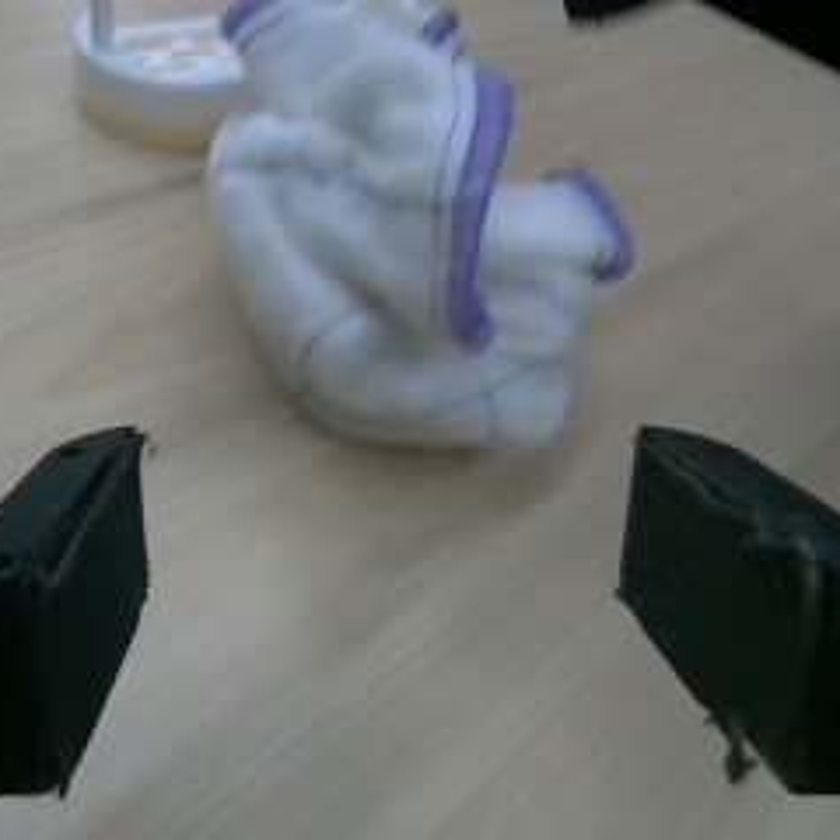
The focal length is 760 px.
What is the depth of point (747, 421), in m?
0.239
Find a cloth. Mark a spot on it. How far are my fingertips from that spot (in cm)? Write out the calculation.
Where the fingertips would meet: pixel (390, 470), depth ≈ 11.4 cm
Cloth: pixel (421, 271), depth ≈ 16.5 cm
Forward = object depth − fingertip depth = 16.5 − 11.4 = 5.1 cm
Right of the fingertips ≈ 1.1 cm
Down from the fingertips ≈ -4.0 cm
Straight-line distance = √(forward² + right² + down²) = √(5.1² + 1.1² + (-4.0)²) = 6.6 cm
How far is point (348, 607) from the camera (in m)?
0.170
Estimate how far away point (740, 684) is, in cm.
7.5
